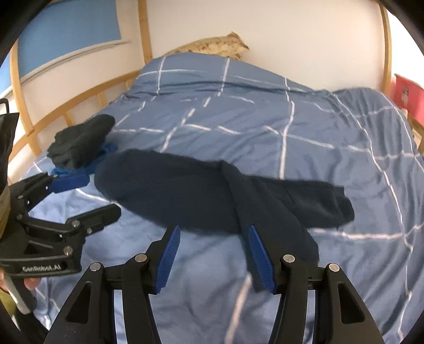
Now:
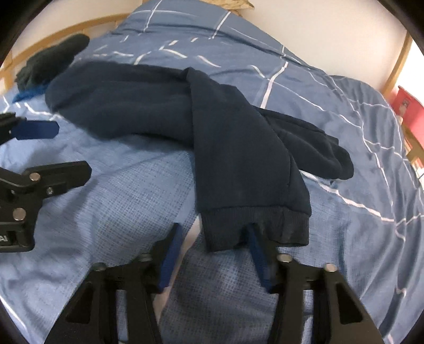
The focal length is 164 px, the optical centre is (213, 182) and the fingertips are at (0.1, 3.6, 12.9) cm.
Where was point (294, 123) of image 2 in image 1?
[307, 188]
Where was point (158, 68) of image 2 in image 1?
[195, 161]
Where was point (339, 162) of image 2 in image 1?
[341, 213]
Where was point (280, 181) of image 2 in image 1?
[296, 246]
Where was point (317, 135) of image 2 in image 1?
[325, 191]
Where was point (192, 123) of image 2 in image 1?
[238, 219]
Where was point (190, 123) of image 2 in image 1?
[236, 219]
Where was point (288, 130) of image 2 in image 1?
[302, 197]
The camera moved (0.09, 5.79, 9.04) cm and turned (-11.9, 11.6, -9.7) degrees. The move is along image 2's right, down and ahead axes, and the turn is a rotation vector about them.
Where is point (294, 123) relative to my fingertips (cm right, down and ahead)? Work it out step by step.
Same point in image 1: (307, 188)
Lens distortion: too large to triangulate
Estimated depth ~ 19.9 cm
Right of the camera ~ 11.2 cm
Down from the camera ~ -8.2 cm
From the fingertips = (right, down, depth) - fingertips = (11.2, -8.2, 19.9) - (0.1, 3.6, 12.9) = (11.1, -11.8, 7.0) cm
Would the fingertips close on that exact spot? no
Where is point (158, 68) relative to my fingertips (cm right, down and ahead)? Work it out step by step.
Same point in image 1: (195, 161)
Lens distortion: too large to triangulate
Estimated depth ~ 17.9 cm
Right of the camera ~ -7.8 cm
Down from the camera ~ -16.0 cm
From the fingertips = (right, down, depth) - fingertips = (-7.8, -16.0, 17.9) - (0.1, 3.6, 12.9) = (-7.9, -19.6, 5.0) cm
Would the fingertips close on that exact spot? no
